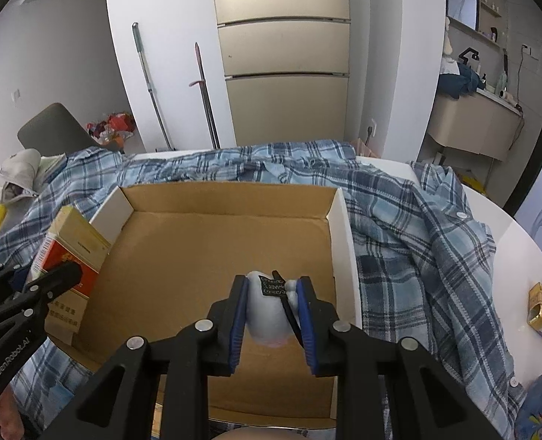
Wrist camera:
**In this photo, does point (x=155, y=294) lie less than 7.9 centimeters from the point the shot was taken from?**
Nope.

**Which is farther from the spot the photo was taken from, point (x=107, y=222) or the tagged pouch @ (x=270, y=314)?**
point (x=107, y=222)

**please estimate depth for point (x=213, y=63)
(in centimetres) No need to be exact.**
116

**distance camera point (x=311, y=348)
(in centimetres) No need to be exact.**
7

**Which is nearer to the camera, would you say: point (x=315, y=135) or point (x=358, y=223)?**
point (x=358, y=223)

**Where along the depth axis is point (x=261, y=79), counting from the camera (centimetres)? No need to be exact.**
82

